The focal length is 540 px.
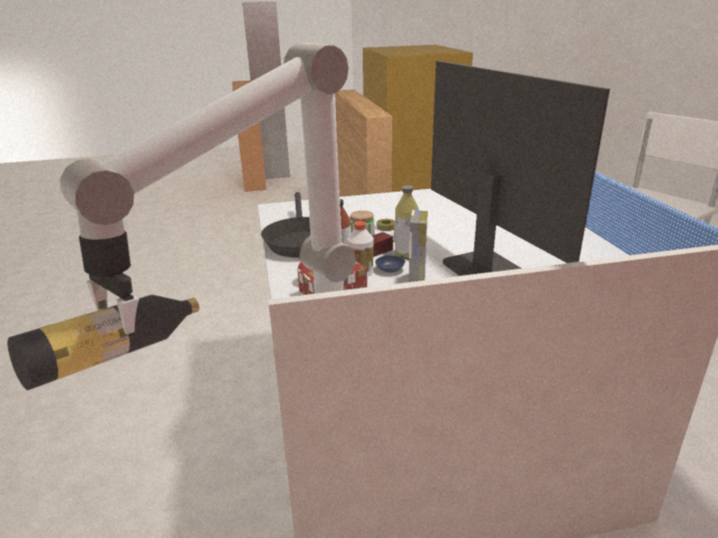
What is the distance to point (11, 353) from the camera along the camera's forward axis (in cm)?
85.5

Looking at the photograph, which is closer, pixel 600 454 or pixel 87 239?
pixel 87 239

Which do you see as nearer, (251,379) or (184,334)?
(251,379)

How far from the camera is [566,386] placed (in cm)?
126.9

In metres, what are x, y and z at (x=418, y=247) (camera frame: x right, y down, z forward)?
(0.149, -0.053, 1.355)

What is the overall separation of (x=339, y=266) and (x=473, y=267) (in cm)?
46.9

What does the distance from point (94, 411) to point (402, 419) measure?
1425 millimetres

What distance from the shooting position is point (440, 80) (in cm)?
149.5

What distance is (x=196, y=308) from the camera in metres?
1.044

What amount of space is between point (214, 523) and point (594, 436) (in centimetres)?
110.7

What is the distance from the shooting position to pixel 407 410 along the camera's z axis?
1.196 metres

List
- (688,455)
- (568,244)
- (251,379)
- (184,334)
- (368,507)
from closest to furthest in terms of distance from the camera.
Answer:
(568,244)
(368,507)
(688,455)
(251,379)
(184,334)

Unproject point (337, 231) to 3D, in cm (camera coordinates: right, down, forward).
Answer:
(-4.5, -7.9, 115.7)

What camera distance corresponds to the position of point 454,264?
4.918 feet

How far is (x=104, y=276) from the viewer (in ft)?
2.936

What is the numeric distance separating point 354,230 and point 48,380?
2.628ft

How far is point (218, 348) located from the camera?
7.982 ft
